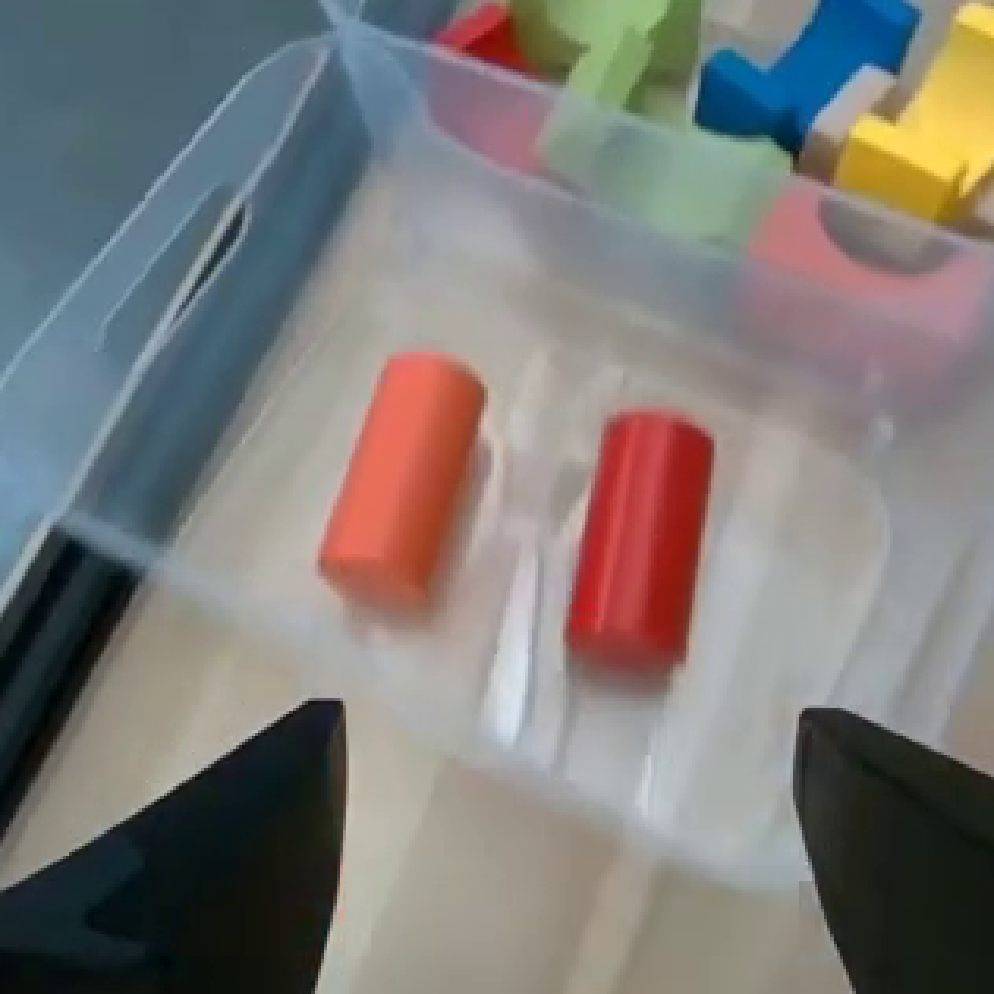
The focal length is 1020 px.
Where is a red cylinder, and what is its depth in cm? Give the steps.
Pixel: (640, 536)
Edges: (620, 676), (664, 412)
Size in pixels = √((664 − 620)² + (676 − 412)²) = 268 px
True size ≈ 6.6 cm
Distance from the camera = focal length × true size ÷ size in pixels = 1020 × 6.6 ÷ 268 = 25.1 cm
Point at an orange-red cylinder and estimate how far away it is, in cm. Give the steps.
Pixel: (401, 476)
Edges: (367, 604), (449, 360)
Size in pixels = √((449 − 367)² + (604 − 360)²) = 257 px
True size ≈ 6.6 cm
Distance from the camera = focal length × true size ÷ size in pixels = 1020 × 6.6 ÷ 257 = 26.2 cm
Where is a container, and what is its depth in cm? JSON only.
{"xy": [564, 740], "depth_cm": 25.7}
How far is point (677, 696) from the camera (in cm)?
25.9
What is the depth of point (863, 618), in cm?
26.3
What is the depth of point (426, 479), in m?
0.254
